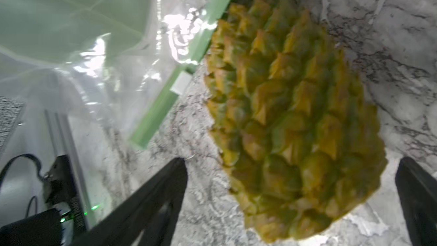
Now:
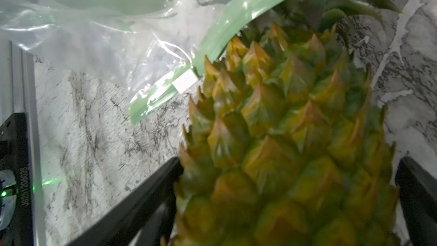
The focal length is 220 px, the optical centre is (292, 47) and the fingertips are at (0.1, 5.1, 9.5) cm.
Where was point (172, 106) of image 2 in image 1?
[180, 109]
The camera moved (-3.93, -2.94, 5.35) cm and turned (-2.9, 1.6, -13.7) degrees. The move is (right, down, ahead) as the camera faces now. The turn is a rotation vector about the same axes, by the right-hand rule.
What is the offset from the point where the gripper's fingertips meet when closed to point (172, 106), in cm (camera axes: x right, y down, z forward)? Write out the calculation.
Same point in image 1: (180, 109)
Lens distortion: small
Without the rotation = (180, 109) rotated by (2.9, -1.6, 13.7) degrees = (163, 69)
Parallax in y = 69 − 106 = -37 px
Pixels from centre = 69 − 47 = 22 px
Depth = (focal length × move down − pixels from centre × move ahead) / parallax = (220 × (-2.94) − 22 × 5.35) / (-37) = (-646.8 − 117.7) / (-37) = -764.5 / (-37) = 20.7 cm
Right of the camera ≈ -11.2 cm
Down from the camera ≈ 5.2 cm
From the fingertips = (right, down, depth) − fingertips = (-11.2, 5.2, 20.7) − (0.1, 5.1, 9.5) = (-11.3, 0.1, 11.2) cm
Between the fingers? no
